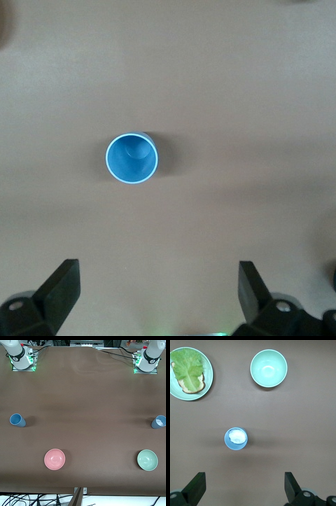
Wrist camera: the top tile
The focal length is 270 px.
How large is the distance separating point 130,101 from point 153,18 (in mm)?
143

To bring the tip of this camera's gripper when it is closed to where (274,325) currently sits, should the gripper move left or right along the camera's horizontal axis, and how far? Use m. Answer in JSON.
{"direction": "right", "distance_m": 0.041}

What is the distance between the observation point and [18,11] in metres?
0.46

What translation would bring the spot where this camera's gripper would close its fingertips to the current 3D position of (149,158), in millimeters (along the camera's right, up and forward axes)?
(-30, 79, 340)

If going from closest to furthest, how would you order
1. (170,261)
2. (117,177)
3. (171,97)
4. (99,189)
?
(117,177) < (171,97) < (99,189) < (170,261)

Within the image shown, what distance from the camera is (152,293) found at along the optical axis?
604mm

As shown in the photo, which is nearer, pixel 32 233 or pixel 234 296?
pixel 32 233

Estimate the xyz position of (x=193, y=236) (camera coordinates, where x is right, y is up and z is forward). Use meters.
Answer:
(0.052, -0.144, 0.565)

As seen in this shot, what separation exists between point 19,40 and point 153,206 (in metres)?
0.38

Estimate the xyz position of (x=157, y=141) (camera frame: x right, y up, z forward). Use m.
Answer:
(-0.020, 0.049, 0.512)

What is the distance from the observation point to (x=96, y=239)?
57.0 centimetres

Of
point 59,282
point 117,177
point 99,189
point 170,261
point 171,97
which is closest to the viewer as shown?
point 59,282

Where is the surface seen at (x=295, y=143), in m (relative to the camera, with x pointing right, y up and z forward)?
(0.245, 0.046, 0.508)

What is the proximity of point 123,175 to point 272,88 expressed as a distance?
309 mm

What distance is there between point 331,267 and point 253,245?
19.1 centimetres

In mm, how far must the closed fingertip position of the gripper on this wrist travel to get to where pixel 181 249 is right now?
426

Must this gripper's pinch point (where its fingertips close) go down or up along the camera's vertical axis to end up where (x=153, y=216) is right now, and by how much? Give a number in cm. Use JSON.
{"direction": "down", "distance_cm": 3.7}

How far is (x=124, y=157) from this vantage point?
507 mm

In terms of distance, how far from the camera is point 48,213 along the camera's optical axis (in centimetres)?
55.5

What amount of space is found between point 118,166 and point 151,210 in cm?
13.0

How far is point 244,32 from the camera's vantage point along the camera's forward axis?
18.05 inches

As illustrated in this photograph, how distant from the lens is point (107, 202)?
54.7cm

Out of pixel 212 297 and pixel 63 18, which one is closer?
pixel 63 18

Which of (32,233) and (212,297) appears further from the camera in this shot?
(212,297)

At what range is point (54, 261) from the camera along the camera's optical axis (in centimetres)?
58.5

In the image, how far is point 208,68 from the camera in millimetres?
475
